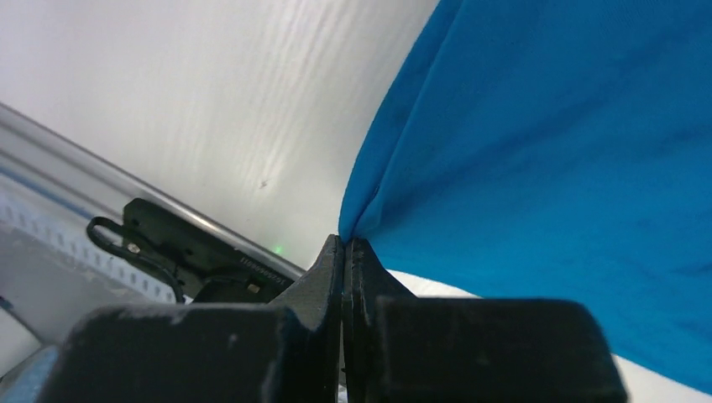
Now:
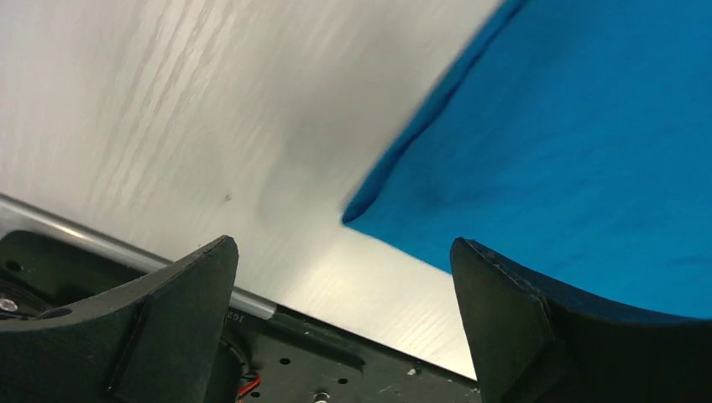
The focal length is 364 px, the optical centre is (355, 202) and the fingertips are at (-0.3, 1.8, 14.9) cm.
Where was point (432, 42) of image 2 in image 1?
[403, 34]
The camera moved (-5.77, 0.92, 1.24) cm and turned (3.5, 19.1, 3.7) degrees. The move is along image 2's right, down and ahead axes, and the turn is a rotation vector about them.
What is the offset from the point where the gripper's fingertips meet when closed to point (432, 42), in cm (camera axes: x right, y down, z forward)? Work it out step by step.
Same point in image 1: (403, 34)
Lens distortion: small
With the camera's turn undone = (403, 34) rotated by (-3.5, -19.1, -3.7) degrees = (270, 59)
Disparity in x = 270 − 432 = -162 px
Pixels from centre = 270 − 355 = -85 px
Depth = (focal length × move right − pixels from centre × move ahead) ÷ disparity = (364 × (-5.77) − (-85) × 1.24) ÷ (-162) = (-2100.28 − (-105.4)) ÷ (-162) = -1994.88 ÷ (-162) = 12.3 cm
Right of the camera = (x − centre x) × depth ÷ focal length = (432 − 355) × 12.3 ÷ 364 = 2.6 cm
Down from the camera = (y − centre y) × depth ÷ focal length = (42 − 202) × 12.3 ÷ 364 = -5.4 cm
Offset = (right, down, depth) − fingertips = (2.6, -5.4, 12.3) − (-0.3, 1.8, 14.9) = (2.9, -7.2, -2.6) cm
If I closed now, would that point be between the fingertips? no
